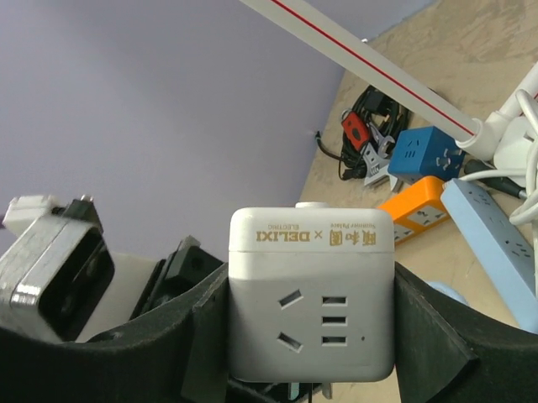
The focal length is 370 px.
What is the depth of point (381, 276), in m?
0.11
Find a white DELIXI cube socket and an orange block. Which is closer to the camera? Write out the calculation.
White DELIXI cube socket: pixel (312, 253), depth ≈ 11.5 cm
Orange block: pixel (416, 210), depth ≈ 41.2 cm
Comparison: 11.5 < 41.2
Closer: white DELIXI cube socket
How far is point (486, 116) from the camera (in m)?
0.43
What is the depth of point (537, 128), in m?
0.27
